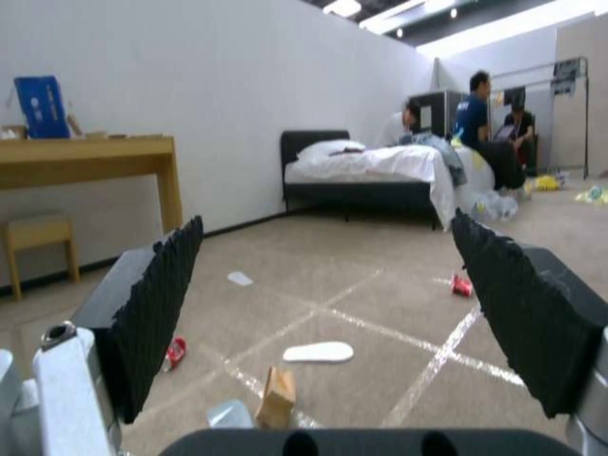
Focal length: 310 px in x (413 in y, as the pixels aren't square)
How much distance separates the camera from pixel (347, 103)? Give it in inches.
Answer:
about 188.1 in
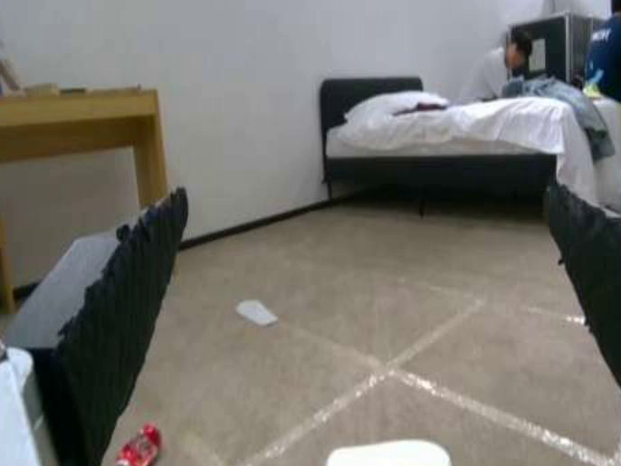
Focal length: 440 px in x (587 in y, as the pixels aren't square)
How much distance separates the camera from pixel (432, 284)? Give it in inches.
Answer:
about 73.8 in
